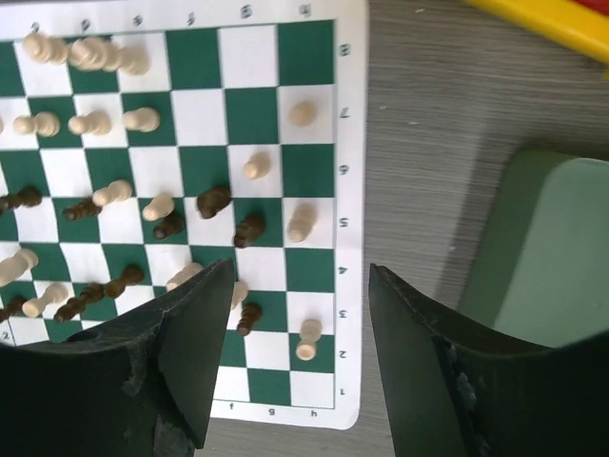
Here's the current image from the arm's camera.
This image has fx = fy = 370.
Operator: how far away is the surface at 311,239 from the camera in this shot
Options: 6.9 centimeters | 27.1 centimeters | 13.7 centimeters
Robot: 27.1 centimeters
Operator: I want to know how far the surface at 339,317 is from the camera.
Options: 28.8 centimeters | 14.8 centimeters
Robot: 28.8 centimeters
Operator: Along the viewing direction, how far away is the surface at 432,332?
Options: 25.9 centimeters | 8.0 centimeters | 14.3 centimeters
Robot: 8.0 centimeters
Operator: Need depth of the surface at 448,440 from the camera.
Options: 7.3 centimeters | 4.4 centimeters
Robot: 7.3 centimeters
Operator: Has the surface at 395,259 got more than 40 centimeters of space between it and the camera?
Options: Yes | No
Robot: No
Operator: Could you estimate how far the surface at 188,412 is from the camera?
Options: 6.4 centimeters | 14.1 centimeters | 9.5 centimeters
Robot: 9.5 centimeters
